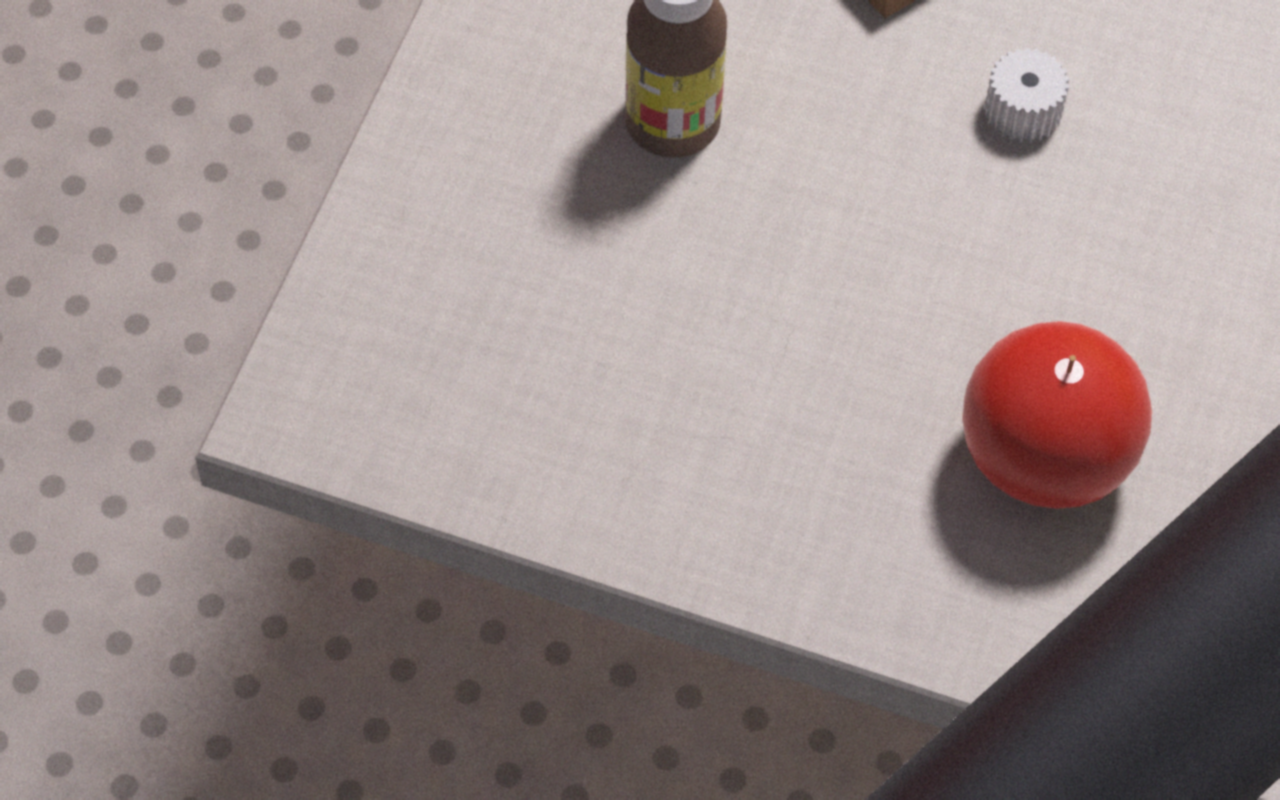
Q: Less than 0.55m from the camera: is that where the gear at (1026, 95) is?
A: No
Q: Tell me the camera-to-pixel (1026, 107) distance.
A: 1.30m
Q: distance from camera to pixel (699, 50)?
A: 1.25m
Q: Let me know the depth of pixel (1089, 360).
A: 1.18m
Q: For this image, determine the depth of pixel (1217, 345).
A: 1.26m
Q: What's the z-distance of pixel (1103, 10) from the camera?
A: 1.35m
